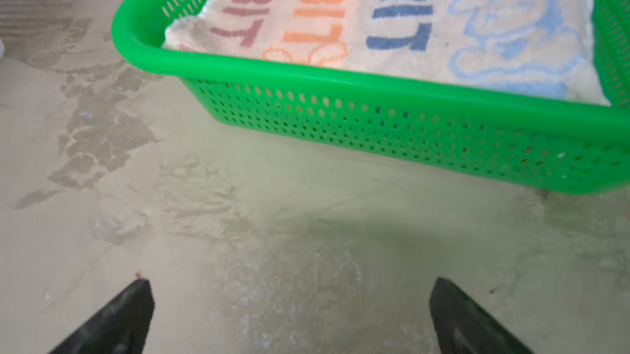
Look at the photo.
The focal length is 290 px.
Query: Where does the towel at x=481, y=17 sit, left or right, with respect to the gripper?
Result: Confirmed: right.
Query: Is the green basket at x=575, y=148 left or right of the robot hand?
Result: Right, I think.
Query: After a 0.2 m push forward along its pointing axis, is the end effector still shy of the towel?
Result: no
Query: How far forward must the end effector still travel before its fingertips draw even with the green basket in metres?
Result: About 0.058 m.
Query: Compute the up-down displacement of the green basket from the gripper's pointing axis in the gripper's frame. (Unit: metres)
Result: Go 0.021 m up.
